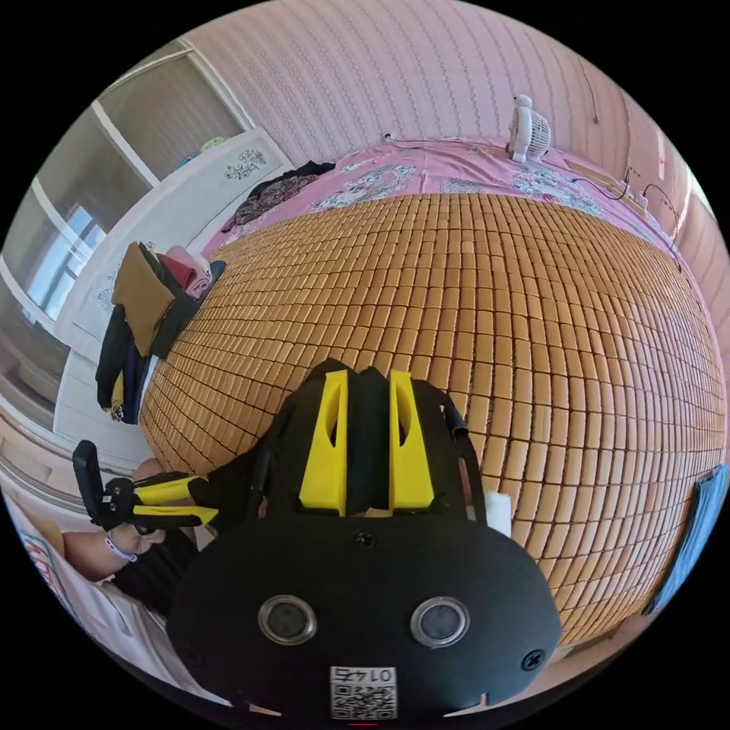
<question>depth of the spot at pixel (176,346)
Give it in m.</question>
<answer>about 0.512m</answer>
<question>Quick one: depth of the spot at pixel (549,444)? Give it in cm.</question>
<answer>about 17.3cm</answer>
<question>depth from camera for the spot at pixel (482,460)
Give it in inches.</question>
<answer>about 7.5in</answer>
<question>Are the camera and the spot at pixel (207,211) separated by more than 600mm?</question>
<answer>yes</answer>
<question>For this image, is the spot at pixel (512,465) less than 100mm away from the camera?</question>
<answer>no</answer>
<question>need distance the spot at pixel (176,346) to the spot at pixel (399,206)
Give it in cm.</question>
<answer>about 76.6cm</answer>
